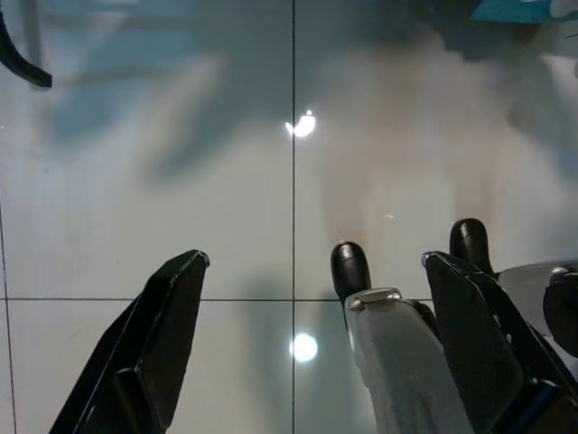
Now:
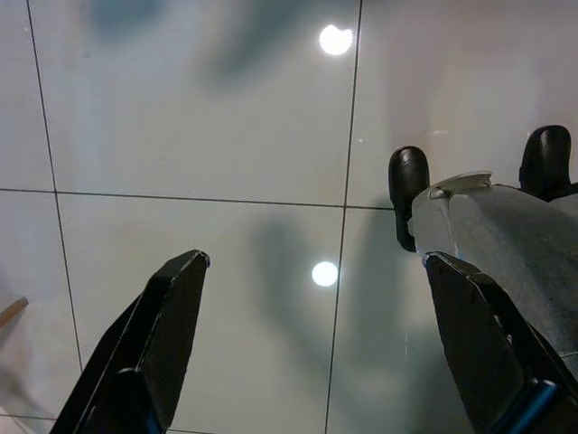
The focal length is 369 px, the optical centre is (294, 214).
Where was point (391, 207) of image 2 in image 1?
[337, 298]
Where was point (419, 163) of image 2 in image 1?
[357, 257]
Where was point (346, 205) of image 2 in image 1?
[294, 299]
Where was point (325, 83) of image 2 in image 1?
[267, 188]
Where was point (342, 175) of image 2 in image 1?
[289, 271]
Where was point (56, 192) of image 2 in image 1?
[7, 299]
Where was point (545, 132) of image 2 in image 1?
[464, 225]
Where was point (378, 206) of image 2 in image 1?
[325, 298]
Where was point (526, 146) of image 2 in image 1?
[451, 237]
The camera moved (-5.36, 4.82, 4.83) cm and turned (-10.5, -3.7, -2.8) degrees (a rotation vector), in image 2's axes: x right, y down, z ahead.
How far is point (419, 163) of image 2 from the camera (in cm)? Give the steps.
Match in image 1: (357, 257)
Lens distortion: small
With the camera's turn undone = (357, 257) rotated by (10.5, 3.7, 2.8) degrees = (381, 193)
Disparity in x = 381 − 419 = -38 px
Pixels from centre = 381 − 294 = 87 px
Depth = (focal length × move right − pixels from centre × move ahead) ÷ disparity = (369 × (-5.36) − 87 × 4.83) ÷ (-38) = (-1977.84 − 420.21) ÷ (-38) = -2398.05 ÷ (-38) = 63.1 cm
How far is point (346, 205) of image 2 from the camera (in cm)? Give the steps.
Match in image 1: (294, 299)
Lens distortion: small
With the camera's turn undone = (294, 299) rotated by (10.5, 3.7, 2.8) degrees = (315, 230)
Disparity in x = 315 − 346 = -31 px
Pixels from centre = 315 − 294 = 21 px
Depth = (focal length × move right − pixels from centre × move ahead) ÷ disparity = (369 × (-5.36) − 21 × 4.83) ÷ (-31) = (-1977.84 − 101.43) ÷ (-31) = -2079.27 ÷ (-31) = 67.1 cm
